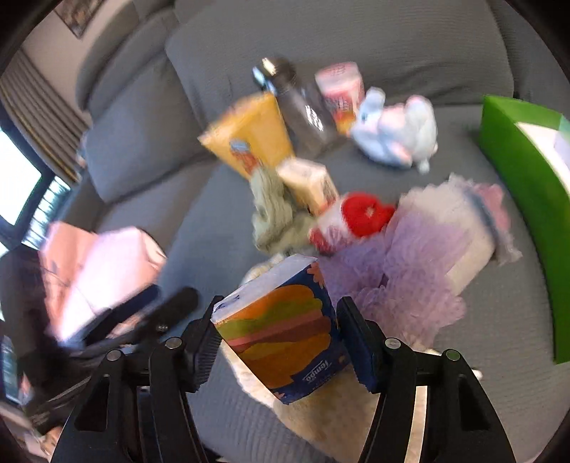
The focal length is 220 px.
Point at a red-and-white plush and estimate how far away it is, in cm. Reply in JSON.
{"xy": [356, 217], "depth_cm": 13.3}
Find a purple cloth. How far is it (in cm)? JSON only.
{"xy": [403, 264], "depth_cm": 11.9}
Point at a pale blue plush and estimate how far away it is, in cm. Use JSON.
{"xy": [395, 132], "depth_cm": 16.4}
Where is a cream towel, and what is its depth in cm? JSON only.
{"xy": [321, 420], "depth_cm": 10.3}
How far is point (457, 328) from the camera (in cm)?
11.7
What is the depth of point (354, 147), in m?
0.275
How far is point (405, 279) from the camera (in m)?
0.115
